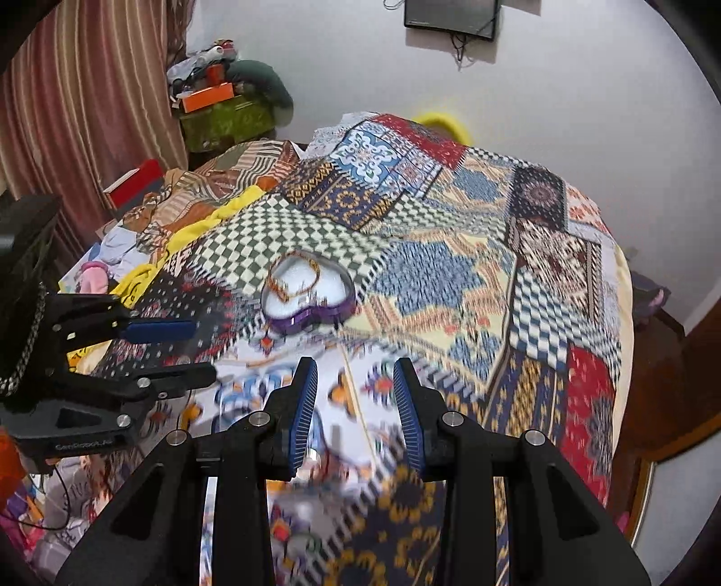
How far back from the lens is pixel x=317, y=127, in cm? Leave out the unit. 144.5
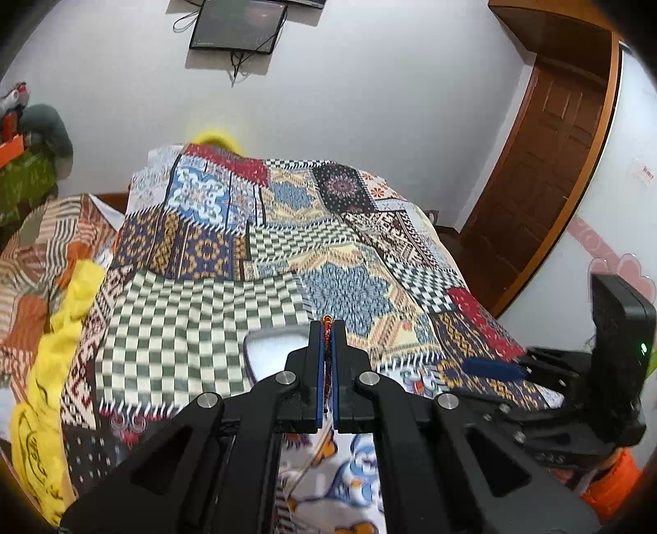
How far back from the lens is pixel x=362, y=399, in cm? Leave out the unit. 7.3
